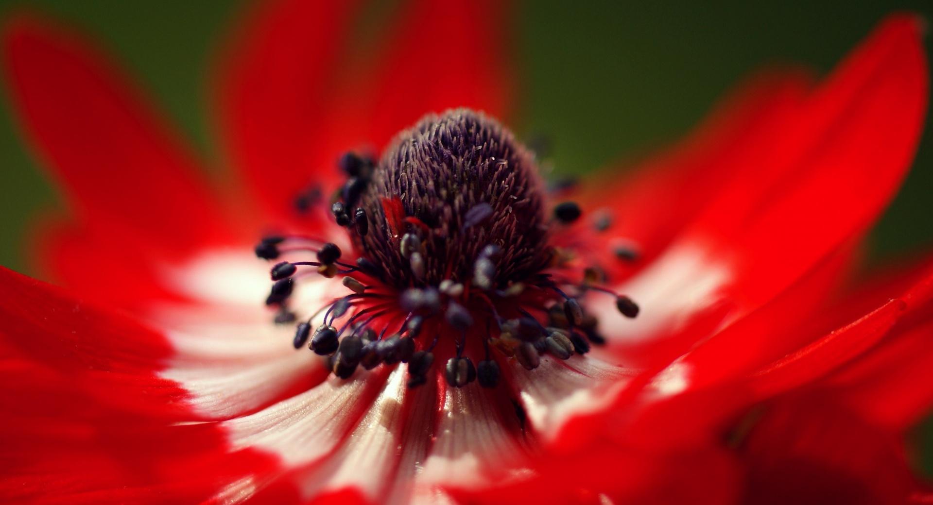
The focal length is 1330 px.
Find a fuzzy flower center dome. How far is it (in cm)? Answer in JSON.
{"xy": [446, 260], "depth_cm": 8.3}
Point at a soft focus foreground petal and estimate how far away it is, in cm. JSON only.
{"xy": [805, 181], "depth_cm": 9.0}
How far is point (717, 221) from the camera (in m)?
0.099
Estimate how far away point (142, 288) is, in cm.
9.9
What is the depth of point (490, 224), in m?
0.083
